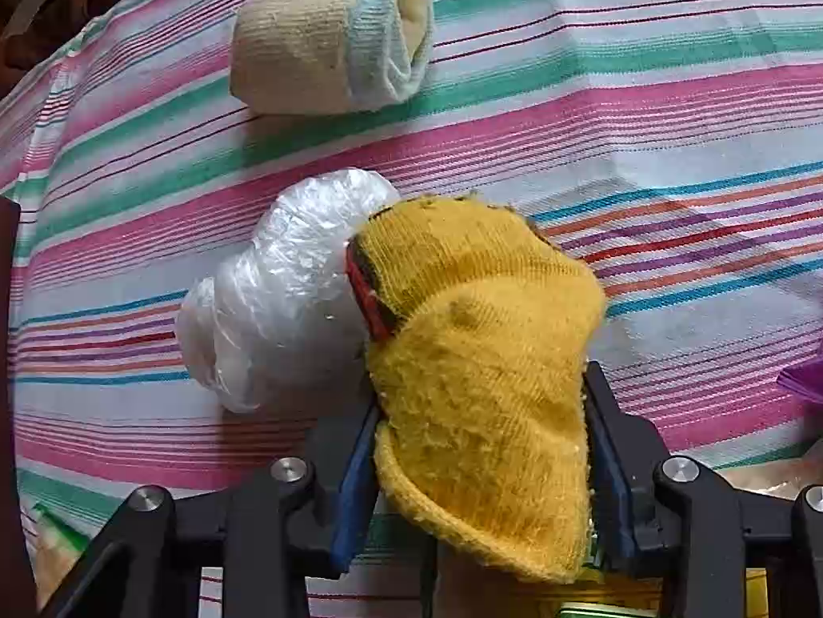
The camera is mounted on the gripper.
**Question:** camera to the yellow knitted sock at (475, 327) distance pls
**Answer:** 84 millimeters.

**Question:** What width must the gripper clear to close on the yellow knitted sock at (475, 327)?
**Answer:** 40 millimeters.

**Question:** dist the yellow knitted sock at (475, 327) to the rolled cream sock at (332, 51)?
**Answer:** 99 millimeters.

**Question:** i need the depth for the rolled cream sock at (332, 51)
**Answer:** 135 millimeters.

